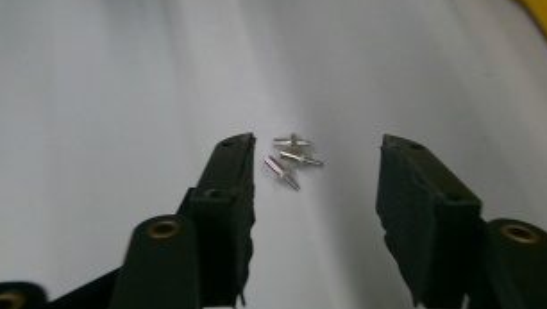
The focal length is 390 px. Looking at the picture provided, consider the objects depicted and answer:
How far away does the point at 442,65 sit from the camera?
0.621ft

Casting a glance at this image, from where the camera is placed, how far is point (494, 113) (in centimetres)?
17.8

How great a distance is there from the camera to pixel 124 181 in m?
0.188

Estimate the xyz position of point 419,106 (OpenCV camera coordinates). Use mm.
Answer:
(69, -23, 183)

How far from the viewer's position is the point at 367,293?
0.159m

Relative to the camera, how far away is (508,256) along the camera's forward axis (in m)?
0.061

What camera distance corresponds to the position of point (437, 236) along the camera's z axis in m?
0.072

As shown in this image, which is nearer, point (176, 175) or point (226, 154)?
point (226, 154)

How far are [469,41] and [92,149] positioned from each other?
19.8cm

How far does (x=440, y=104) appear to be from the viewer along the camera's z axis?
18.2 cm

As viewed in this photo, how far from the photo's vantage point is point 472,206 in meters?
0.069

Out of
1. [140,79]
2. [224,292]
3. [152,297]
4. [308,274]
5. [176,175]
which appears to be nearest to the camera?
[152,297]

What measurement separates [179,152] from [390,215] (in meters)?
0.123

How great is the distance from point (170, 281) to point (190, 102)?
5.96 inches

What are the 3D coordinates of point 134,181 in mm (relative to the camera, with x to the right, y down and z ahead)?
(-66, 13, 188)

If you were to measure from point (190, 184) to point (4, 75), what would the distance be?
5.29 inches

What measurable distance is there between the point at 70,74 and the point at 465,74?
209mm

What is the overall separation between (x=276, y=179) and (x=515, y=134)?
11.0cm

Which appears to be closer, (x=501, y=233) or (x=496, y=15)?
(x=501, y=233)

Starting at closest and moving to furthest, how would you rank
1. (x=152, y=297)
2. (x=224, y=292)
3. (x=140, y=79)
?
(x=152, y=297) < (x=224, y=292) < (x=140, y=79)

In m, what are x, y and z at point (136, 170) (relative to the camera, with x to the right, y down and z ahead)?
(-0.066, 0.008, 0.190)

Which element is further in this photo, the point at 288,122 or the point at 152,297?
the point at 288,122

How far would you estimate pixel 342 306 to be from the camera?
0.520 feet
